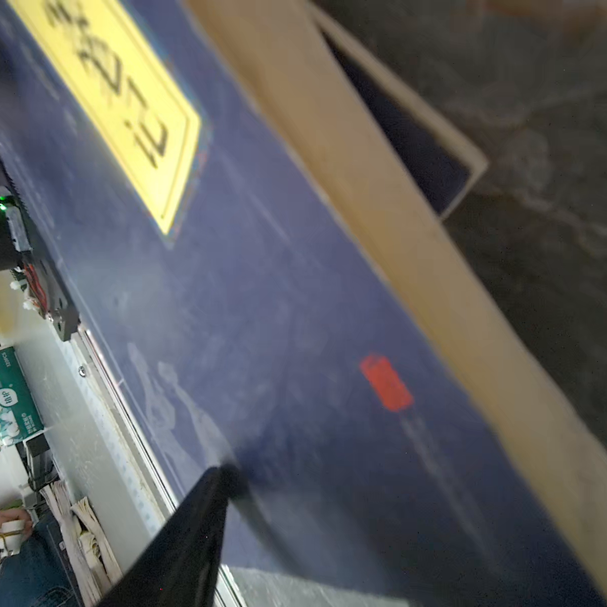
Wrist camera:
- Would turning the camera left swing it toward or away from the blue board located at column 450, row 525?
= away from
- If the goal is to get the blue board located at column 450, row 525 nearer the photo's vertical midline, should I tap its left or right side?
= right
